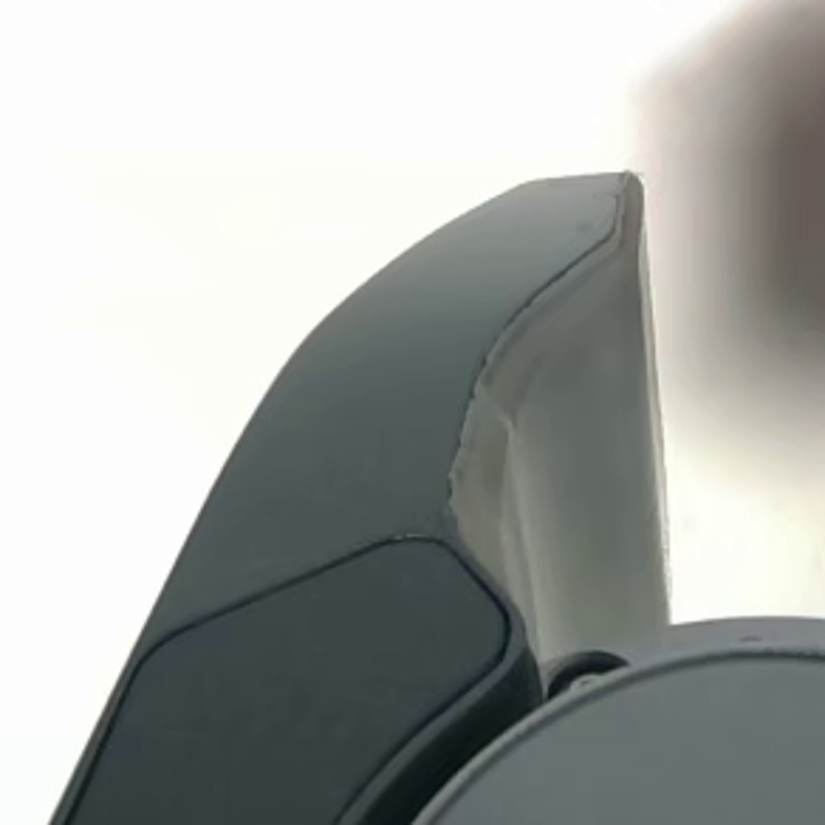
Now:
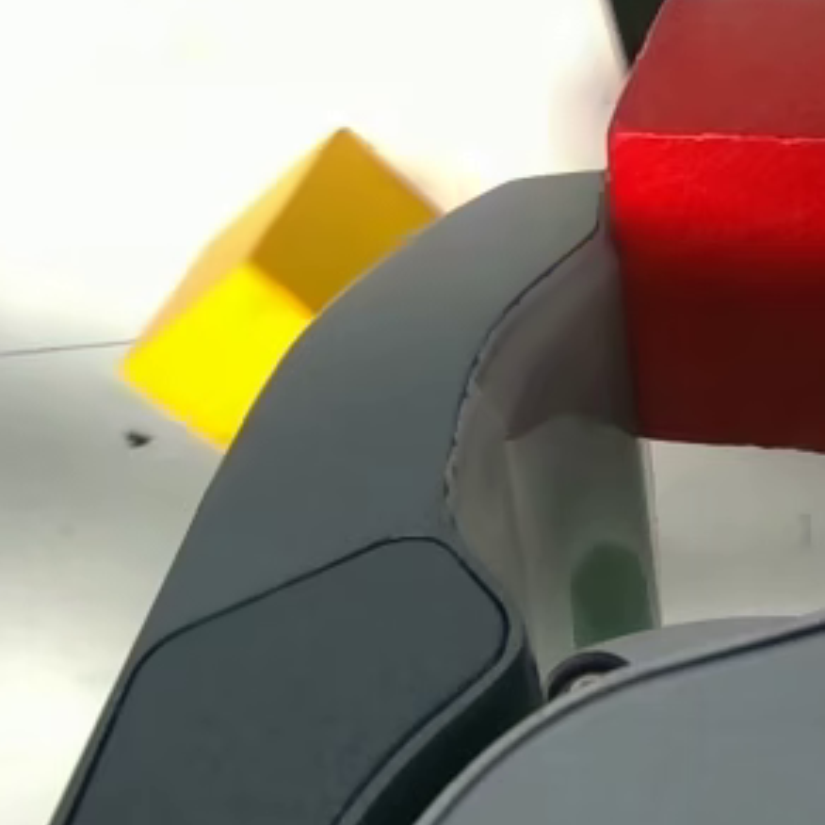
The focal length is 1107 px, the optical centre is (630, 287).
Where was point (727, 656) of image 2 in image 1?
on the gripper
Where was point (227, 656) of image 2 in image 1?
on the gripper
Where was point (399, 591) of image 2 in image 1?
on the gripper
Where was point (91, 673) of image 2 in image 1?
out of view
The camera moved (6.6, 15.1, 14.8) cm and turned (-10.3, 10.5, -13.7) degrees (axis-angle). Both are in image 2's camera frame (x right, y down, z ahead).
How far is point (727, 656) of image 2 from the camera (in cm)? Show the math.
Same point in image 1: it moves with the camera, so can't triangulate
Depth by eye: about 6.1 cm
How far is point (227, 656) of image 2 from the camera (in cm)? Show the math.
Same point in image 1: it moves with the camera, so can't triangulate
Depth by eye: about 6.9 cm
